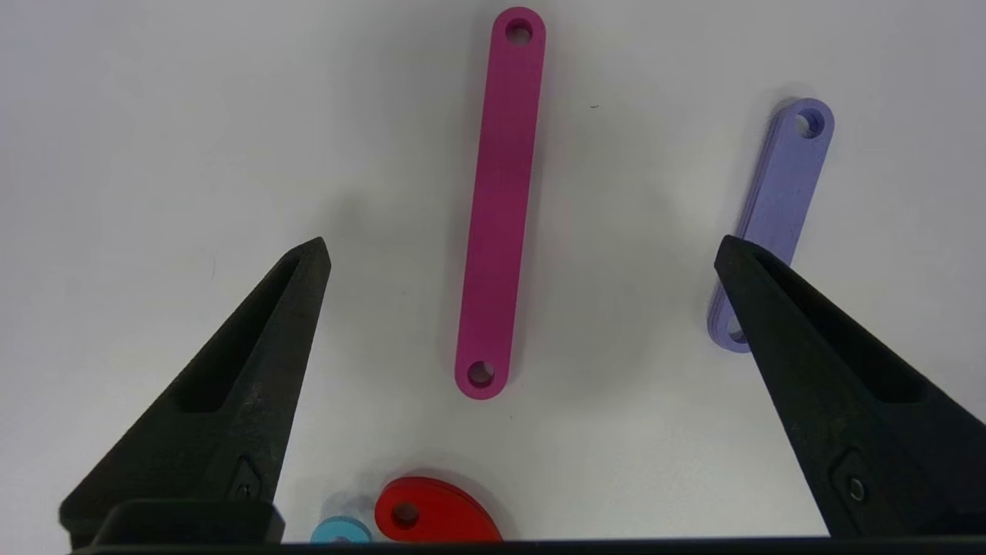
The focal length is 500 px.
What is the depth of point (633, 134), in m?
0.172
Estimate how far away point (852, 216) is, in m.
0.173
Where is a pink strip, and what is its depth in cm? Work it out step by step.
Position in the image: (514, 66)
Opposite edges: (473, 200), (526, 206)
Span in the image = √((526 - 473)² + (206 - 200)²) = 53 px
True span ≈ 1.7 cm
Distance from the camera = focal length × true span / span in the image = 500 × 1.7 / 53 = 16.0 cm
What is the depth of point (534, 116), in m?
0.163
